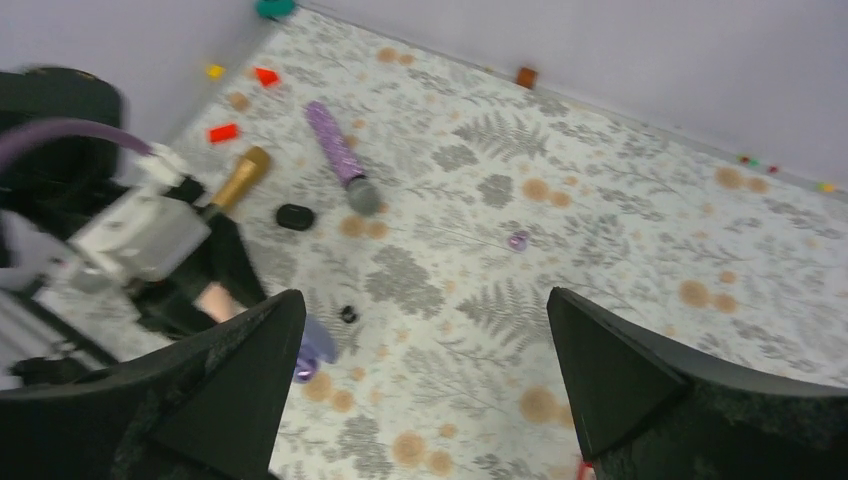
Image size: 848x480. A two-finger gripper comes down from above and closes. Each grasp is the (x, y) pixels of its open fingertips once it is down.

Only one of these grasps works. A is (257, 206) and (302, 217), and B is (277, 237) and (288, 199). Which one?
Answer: B

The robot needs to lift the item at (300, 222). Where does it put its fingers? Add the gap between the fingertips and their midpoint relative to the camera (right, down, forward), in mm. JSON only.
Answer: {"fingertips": [[290, 236], [302, 204]], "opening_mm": 56, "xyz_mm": [-206, -39, 676]}

